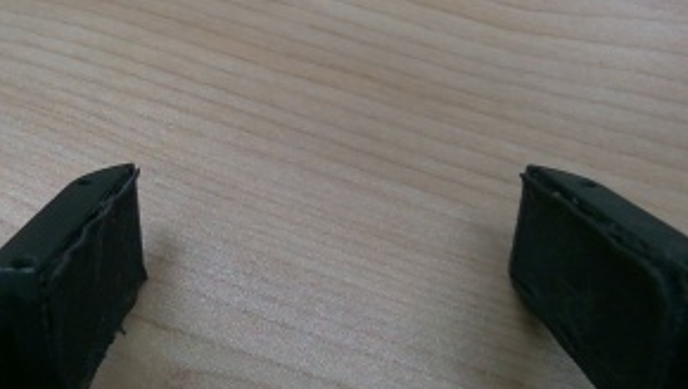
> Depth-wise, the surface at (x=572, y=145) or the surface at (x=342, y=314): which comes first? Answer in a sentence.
Comparing the surface at (x=572, y=145) with the surface at (x=342, y=314), the nearer to the camera is the surface at (x=342, y=314).
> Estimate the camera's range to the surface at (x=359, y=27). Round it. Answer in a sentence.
The estimated depth of the surface at (x=359, y=27) from the camera is 14 centimeters.
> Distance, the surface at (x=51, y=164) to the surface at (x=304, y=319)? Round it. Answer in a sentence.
Measured in 3D, the distance from the surface at (x=51, y=164) to the surface at (x=304, y=319) is 7 centimeters.
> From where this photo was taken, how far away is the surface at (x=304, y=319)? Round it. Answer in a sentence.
In this image, the depth of the surface at (x=304, y=319) is roughly 10 centimeters.
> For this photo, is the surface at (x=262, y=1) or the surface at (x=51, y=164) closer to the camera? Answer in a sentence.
Of the surface at (x=262, y=1) and the surface at (x=51, y=164), the lower depth value goes to the surface at (x=51, y=164).
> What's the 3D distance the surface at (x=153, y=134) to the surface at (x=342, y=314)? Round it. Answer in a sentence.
The segment joining the surface at (x=153, y=134) and the surface at (x=342, y=314) has a length of 6 centimeters.
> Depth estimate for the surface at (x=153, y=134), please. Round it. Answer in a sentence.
The camera is separated from the surface at (x=153, y=134) by 12 centimeters.
